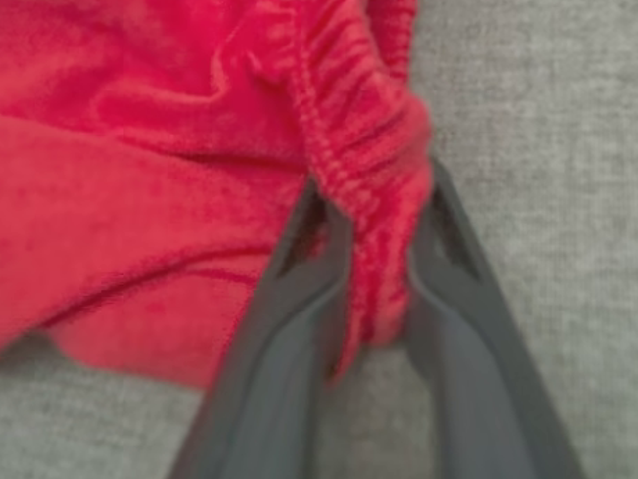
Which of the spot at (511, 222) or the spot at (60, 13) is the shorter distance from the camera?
spot at (511, 222)
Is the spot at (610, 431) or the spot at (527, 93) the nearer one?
spot at (610, 431)
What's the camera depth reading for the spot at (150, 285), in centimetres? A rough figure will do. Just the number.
10
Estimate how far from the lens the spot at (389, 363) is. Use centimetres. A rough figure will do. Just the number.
9
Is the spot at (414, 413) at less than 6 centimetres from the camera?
No
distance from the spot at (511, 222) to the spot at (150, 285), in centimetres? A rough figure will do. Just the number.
5
